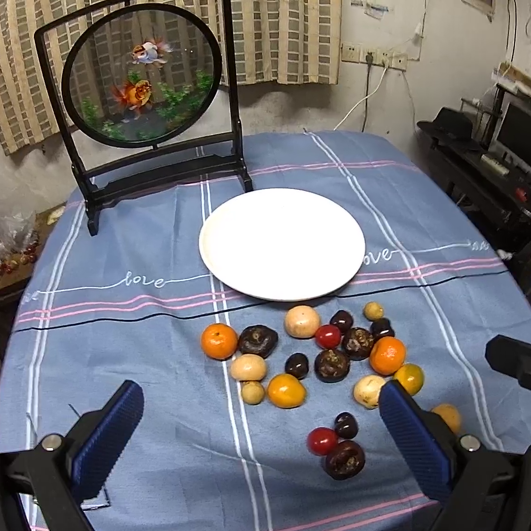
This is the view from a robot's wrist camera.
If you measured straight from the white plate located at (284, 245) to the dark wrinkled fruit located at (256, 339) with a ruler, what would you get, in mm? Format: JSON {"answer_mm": 182}
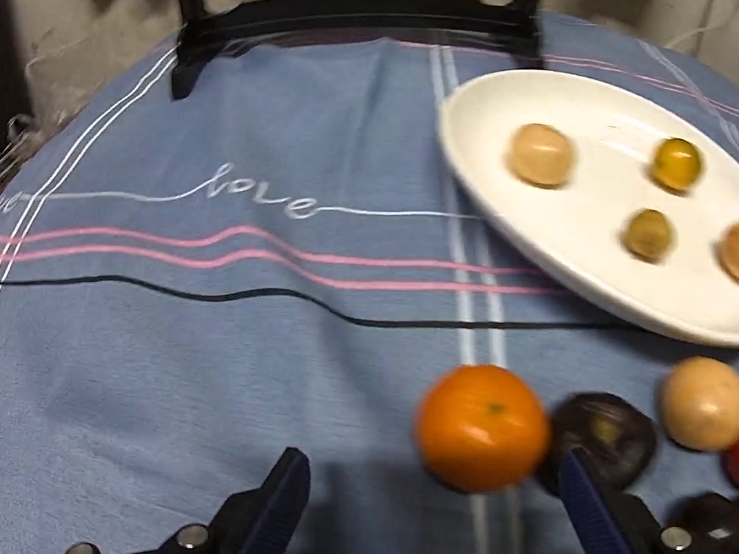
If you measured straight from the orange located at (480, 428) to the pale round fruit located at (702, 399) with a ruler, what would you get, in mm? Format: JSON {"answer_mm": 101}
